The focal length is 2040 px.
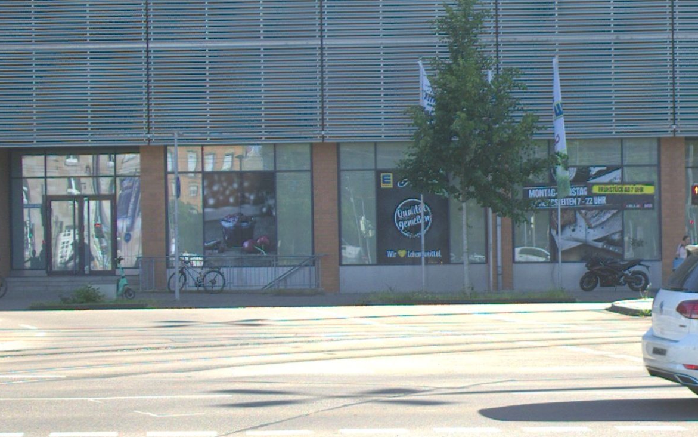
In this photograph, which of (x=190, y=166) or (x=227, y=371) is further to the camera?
(x=190, y=166)

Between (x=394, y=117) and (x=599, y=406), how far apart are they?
1807 inches

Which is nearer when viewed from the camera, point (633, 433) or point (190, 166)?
point (633, 433)

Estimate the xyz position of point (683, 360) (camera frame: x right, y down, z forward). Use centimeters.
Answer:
(264, 111, 1602)

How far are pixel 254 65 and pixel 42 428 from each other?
48.0m

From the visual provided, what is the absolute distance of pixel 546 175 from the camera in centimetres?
5448

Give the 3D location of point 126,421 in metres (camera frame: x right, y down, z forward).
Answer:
(-1.73, 1.57, 15.91)

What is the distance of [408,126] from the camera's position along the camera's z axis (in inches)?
2464

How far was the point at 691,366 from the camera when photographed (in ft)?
52.5

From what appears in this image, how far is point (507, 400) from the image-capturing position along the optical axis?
17.5m

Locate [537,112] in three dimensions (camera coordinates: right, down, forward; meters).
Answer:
(5.75, -3.20, 62.23)

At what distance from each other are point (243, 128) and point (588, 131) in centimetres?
1056

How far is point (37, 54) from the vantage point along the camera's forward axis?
63.5m

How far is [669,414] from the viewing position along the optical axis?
644 inches

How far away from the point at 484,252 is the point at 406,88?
218 inches

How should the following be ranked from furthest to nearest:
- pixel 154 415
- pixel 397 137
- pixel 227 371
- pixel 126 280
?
1. pixel 397 137
2. pixel 126 280
3. pixel 227 371
4. pixel 154 415

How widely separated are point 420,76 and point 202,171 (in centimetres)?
742

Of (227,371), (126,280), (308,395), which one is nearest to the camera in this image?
(308,395)

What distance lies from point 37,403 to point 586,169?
44122 millimetres

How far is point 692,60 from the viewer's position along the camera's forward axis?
62014 mm

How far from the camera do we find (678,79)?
6194cm

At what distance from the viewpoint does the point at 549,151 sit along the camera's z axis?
5433cm

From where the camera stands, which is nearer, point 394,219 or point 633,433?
point 633,433
